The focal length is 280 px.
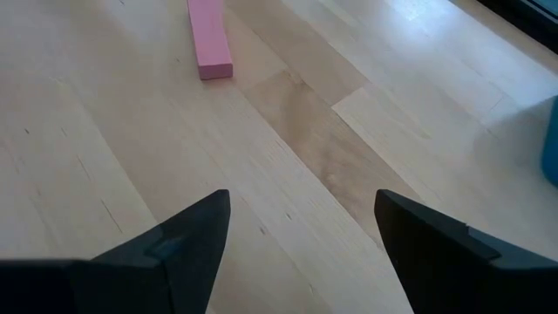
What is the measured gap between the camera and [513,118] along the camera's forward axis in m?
0.233

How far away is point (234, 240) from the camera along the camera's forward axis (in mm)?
161

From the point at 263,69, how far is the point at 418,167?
0.446 feet

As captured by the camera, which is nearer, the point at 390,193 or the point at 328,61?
the point at 390,193

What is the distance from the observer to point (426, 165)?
200 millimetres

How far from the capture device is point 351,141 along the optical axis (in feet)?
0.661

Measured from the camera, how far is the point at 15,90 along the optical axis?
0.187m

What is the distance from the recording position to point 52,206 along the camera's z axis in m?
0.157

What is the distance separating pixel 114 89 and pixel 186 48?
0.062 metres

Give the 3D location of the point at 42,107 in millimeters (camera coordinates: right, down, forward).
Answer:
(-155, -33, 184)

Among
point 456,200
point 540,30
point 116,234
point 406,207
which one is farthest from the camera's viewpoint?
point 540,30

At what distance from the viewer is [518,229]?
7.30 inches

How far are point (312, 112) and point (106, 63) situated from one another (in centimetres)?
15.5

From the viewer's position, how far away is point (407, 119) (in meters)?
0.217

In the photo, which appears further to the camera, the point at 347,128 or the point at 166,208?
the point at 347,128

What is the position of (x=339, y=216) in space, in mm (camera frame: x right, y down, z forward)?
(37, 36, 175)

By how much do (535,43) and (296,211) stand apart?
310 millimetres

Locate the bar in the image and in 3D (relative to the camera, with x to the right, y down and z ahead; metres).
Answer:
[209, 39], at (-0.052, -0.088, 0.211)
